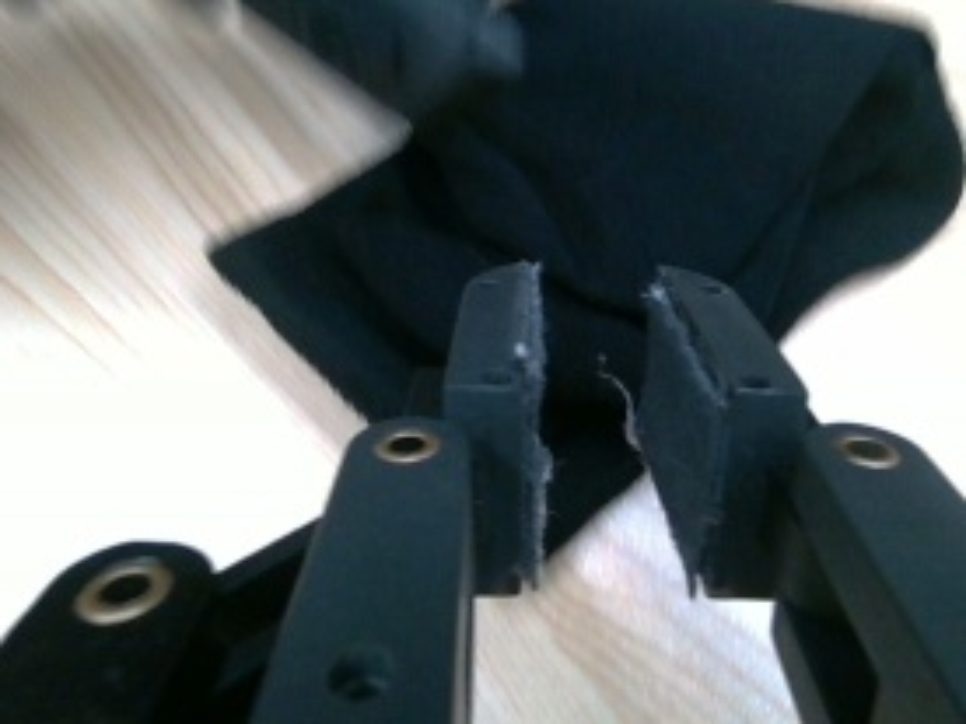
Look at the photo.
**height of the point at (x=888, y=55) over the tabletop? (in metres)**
0.028 meters.

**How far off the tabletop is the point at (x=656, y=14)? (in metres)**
0.024 meters.

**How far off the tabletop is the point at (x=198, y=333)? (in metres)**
0.000 meters.

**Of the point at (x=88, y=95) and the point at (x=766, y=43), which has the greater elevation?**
The point at (x=766, y=43).

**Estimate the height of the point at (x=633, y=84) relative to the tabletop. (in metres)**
0.018 meters.

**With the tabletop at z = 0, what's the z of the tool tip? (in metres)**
0.042 meters.

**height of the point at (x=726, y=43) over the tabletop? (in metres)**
0.024 meters.

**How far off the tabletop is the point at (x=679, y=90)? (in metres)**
0.019 meters.

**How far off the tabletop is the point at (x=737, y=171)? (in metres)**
0.016 meters.

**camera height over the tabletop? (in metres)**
0.145 meters.

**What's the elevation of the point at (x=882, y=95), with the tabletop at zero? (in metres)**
0.022 meters.

